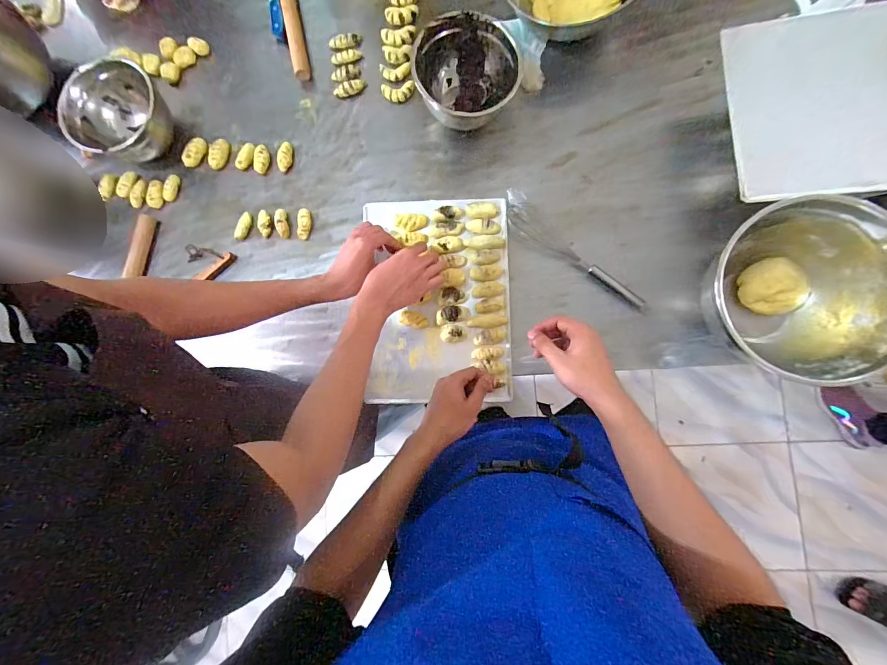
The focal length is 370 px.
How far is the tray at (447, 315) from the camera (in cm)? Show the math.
Edge pixels: (421, 201), (421, 403)
Actual size ~ 34.9 cm
Size in pixels = 403 - 201 = 202 px
Depth = focal length * actual size / size in pixels = 370 * 34.9 / 202 = 63.9 cm
